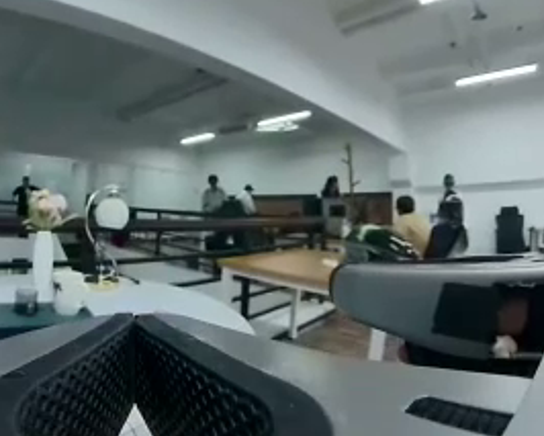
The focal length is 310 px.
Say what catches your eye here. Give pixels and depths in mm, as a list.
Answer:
- distant tray [33,320]: 513 mm
- white vase [41,256]: 887 mm

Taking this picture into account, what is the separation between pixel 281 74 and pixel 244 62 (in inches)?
20.08

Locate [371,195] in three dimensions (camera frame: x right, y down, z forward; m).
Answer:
(1.874, -0.389, 6.298)

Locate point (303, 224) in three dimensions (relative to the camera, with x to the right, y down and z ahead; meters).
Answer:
(0.296, 0.058, 3.128)

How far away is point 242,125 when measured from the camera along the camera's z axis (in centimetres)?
636.9

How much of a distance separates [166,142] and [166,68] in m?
2.204

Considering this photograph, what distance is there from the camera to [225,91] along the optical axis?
5222 millimetres

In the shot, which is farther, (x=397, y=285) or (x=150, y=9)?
(x=150, y=9)

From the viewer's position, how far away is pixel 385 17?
11.970 ft

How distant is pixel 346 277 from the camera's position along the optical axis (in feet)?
0.506

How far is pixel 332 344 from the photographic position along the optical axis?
2865 mm

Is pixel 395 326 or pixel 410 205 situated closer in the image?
pixel 395 326

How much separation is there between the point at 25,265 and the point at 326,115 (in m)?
3.278

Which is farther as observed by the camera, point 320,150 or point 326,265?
point 320,150

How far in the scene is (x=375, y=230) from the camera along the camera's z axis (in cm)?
200.5

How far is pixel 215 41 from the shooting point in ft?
6.591

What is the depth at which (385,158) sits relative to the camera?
19.842 ft

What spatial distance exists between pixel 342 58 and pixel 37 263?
4.158 metres
